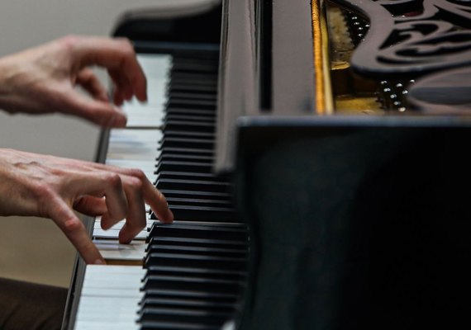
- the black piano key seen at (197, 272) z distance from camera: 1.2 metres.
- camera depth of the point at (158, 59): 1.7 metres.
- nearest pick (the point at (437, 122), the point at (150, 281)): The point at (437, 122).
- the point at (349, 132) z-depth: 1.0 metres.
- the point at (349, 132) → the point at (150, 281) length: 0.3 metres.
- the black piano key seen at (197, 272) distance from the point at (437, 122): 0.3 metres.
